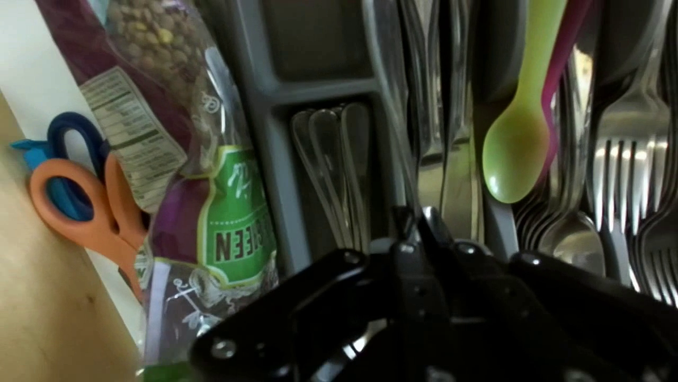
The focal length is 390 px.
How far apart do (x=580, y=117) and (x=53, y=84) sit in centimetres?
30.3

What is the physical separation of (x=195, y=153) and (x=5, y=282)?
0.140 meters

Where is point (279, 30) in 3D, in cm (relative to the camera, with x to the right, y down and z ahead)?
(-3.2, -8.5, 20.4)

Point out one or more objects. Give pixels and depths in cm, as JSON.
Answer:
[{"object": "plastic bag", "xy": [241, 228], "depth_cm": 17.0}, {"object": "thin metal utensil", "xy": [396, 114], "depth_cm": 20.0}, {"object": "divided grey tray", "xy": [288, 197], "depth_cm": 22.1}, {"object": "yellow-green spoon", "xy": [516, 154], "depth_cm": 21.4}, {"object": "metal spoon", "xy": [575, 243], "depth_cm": 22.7}]

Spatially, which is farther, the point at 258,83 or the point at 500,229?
the point at 500,229

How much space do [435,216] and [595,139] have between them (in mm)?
128

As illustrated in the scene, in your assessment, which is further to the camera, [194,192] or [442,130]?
[442,130]

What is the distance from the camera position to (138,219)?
24.4 cm

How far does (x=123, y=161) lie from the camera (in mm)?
198

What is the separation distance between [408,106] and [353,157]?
0.143 ft

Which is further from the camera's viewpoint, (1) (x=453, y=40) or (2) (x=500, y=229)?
(2) (x=500, y=229)

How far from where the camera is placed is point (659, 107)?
0.689 feet

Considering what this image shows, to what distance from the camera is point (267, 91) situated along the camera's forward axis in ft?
0.637

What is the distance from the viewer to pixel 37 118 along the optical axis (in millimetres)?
237

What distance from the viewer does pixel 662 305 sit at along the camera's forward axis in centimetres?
9.9

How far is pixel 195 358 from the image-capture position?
3.11 inches

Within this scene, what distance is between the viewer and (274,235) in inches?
8.60

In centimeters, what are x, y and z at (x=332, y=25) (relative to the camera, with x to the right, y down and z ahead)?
(-0.5, -8.7, 20.2)
